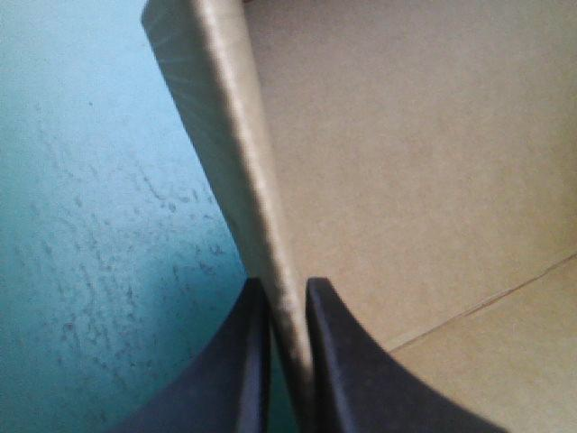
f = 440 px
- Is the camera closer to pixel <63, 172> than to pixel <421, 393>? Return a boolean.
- False
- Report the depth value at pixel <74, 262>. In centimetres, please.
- 30.0 cm
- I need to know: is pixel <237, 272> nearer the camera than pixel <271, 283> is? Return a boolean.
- False
